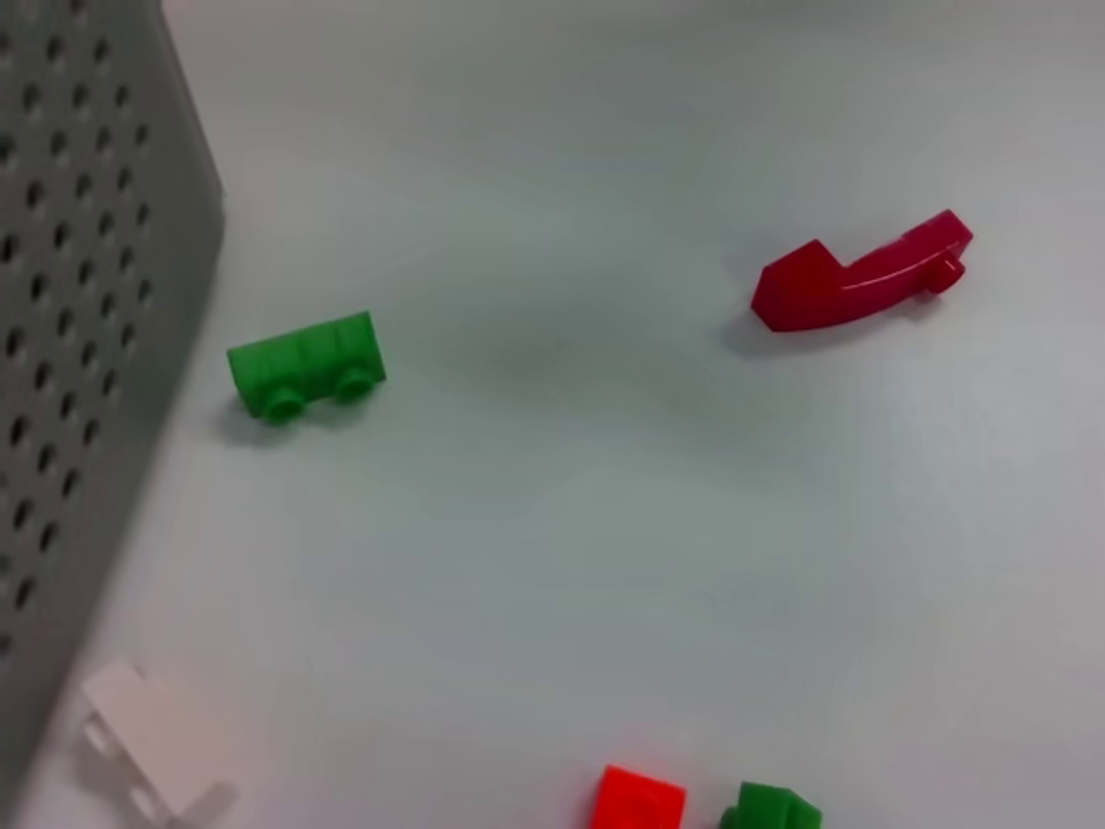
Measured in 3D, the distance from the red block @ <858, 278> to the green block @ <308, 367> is 12.3 cm.
